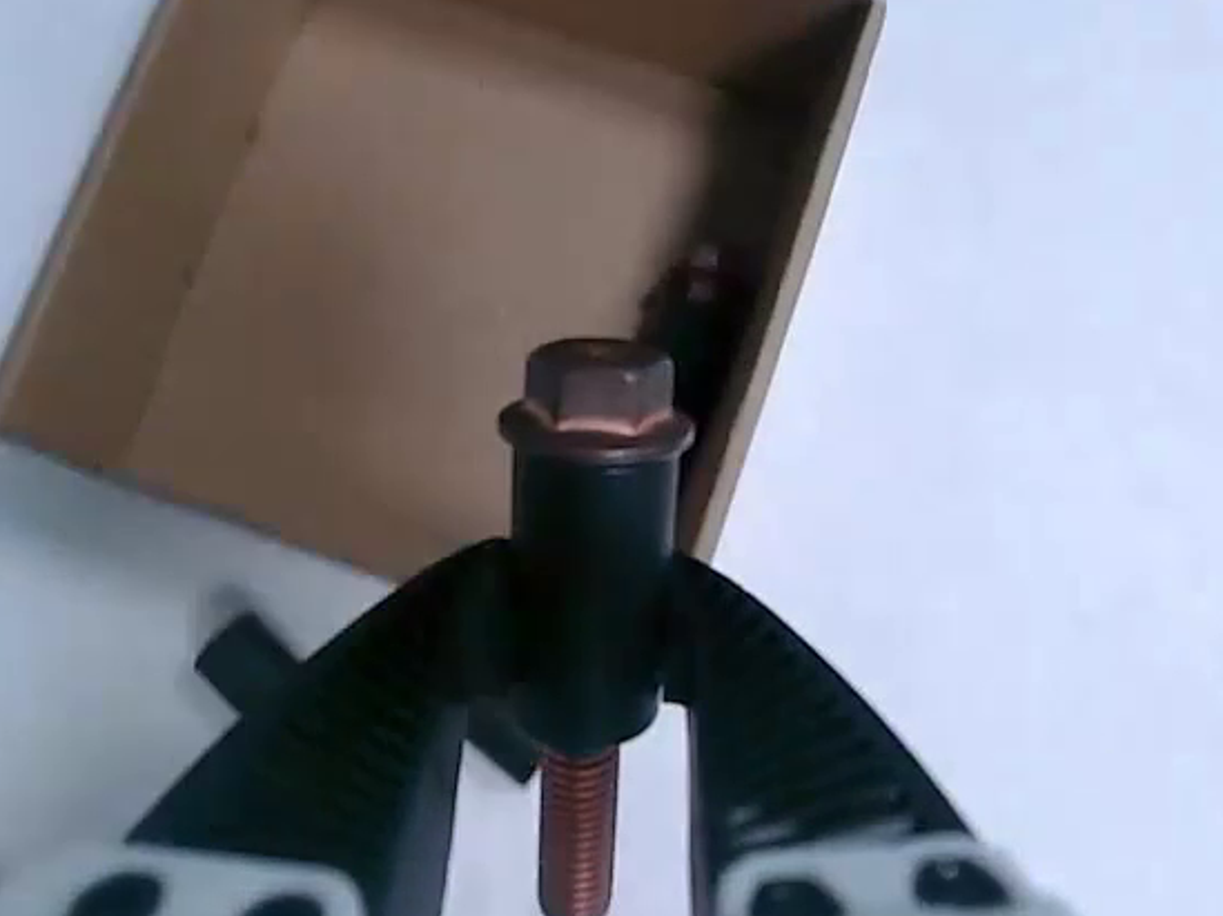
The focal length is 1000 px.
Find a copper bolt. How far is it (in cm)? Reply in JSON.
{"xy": [580, 787], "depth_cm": 13.9}
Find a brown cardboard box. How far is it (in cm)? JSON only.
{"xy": [426, 137], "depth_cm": 27.3}
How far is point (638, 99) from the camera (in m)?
0.274
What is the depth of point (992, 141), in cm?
26.9
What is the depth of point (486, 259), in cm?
26.4
